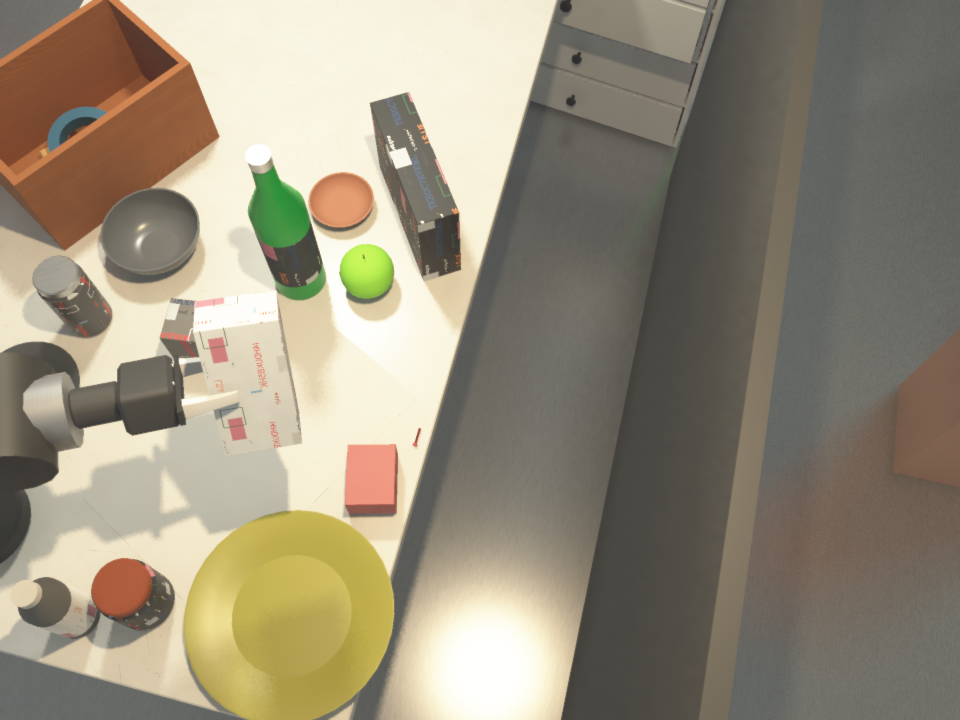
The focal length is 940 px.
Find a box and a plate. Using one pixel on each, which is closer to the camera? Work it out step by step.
Box: at (248, 369), depth ≈ 98.3 cm
Plate: at (289, 616), depth ≈ 119.5 cm
Comparison: 98.3 < 119.5
Closer: box
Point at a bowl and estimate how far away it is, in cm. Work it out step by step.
Location: (151, 231)
Opposite edges: (101, 231), (199, 231)
Size in pixels = 199 - 101 = 98 px
Actual size ≈ 14.0 cm
Depth = focal length * actual size / size in pixels = 940 * 14.0 / 98 = 134.3 cm
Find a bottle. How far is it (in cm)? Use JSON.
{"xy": [55, 607], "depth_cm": 108.6}
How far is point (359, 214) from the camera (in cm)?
144.4
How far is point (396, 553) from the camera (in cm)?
123.5
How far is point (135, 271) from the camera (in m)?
1.352
